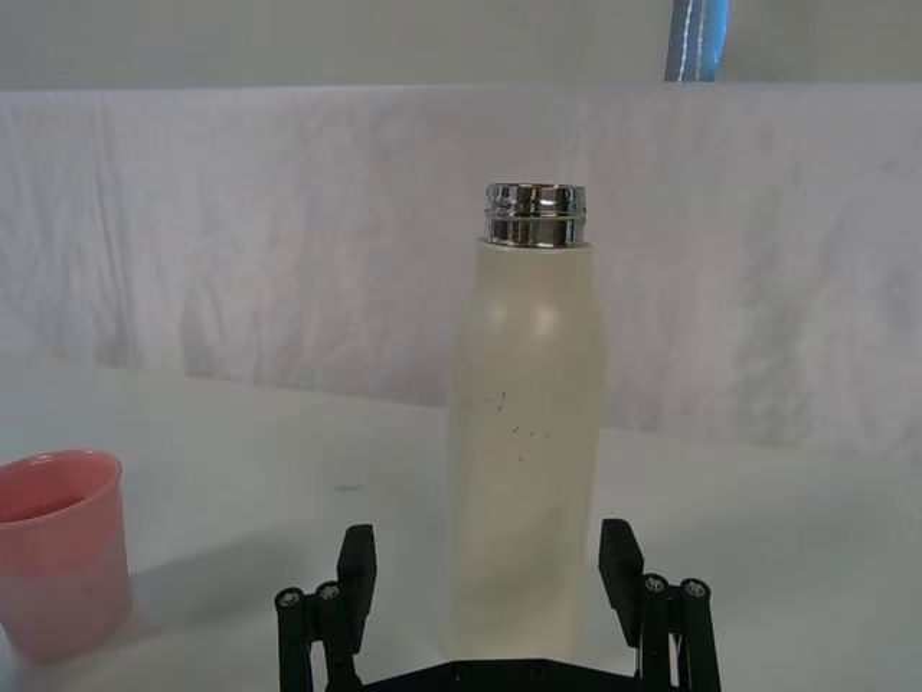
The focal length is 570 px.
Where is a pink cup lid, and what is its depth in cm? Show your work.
Position in the image: (58, 548)
Endpoints: (66, 450), (66, 658)
Span in the image = 658 − 450 = 208 px
Real span ≈ 10.1 cm
Depth = focal length × real span / span in the image = 570 × 10.1 / 208 = 27.7 cm
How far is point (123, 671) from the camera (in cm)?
26.8
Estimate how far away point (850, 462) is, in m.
0.471
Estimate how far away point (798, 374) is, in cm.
53.8
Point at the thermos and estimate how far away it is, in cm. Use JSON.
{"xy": [529, 449], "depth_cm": 23.5}
